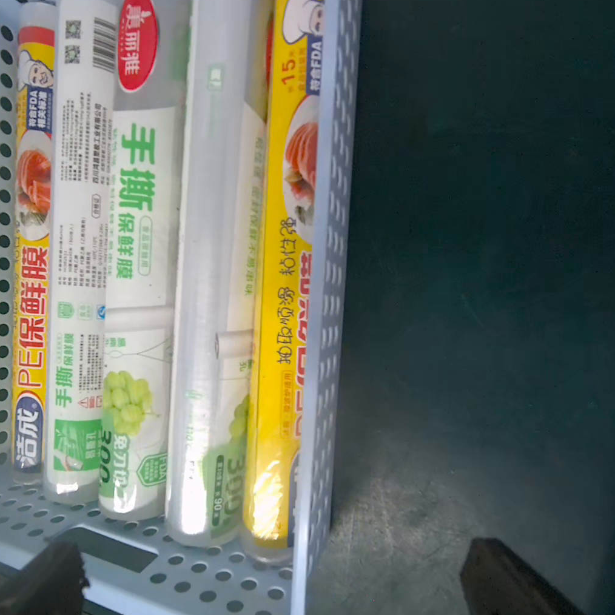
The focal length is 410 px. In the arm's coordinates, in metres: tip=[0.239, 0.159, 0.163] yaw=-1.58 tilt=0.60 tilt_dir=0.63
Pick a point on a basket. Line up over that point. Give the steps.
Basket: pixel (227, 604)
Spot straight below the gripper: (363, 435)
Error right in the picture ~ -0.052 m
Error up in the picture ~ -0.065 m
Picture right, in the arm's axes = (cos(yaw), sin(yaw)) = (cos(-1.58), sin(-1.58)) = (-0.009, -1.000)
Picture up, in the arm's axes = (-sin(yaw), cos(yaw)) = (1.000, -0.009)
Move = error right * picture right + error up * picture up = -0.052 * (-0.009, -1.000) + (-0.065) * (1.000, -0.009) = (-0.065, 0.053) m
New position = tip + move = (0.239, 0.159) + (-0.065, 0.053) = (0.174, 0.212) m
Length of the move = sqrt((-0.065)**2 + 0.053**2) = 0.084 m
Lined up to begin with (within 0.02 m)? 0.084 >= 0.02, so no
